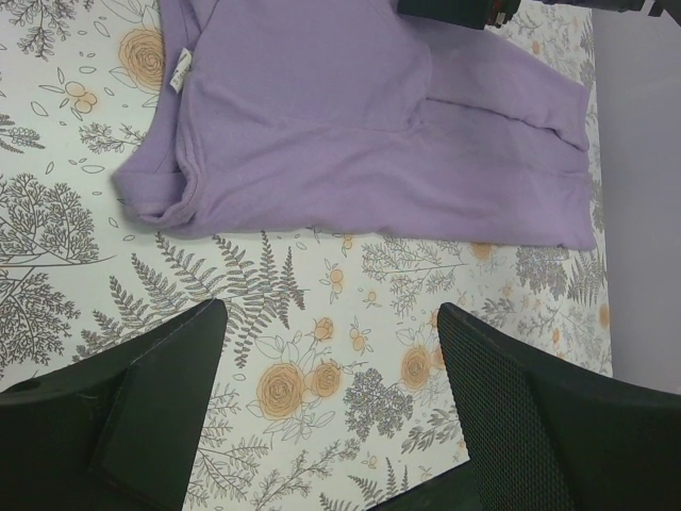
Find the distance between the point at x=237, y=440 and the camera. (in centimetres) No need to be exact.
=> 28
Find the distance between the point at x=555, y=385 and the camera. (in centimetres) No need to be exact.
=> 7
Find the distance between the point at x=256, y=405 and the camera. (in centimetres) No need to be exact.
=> 29
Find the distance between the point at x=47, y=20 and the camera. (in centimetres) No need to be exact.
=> 23
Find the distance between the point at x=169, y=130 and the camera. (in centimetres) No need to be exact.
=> 26
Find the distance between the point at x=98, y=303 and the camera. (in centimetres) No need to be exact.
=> 23
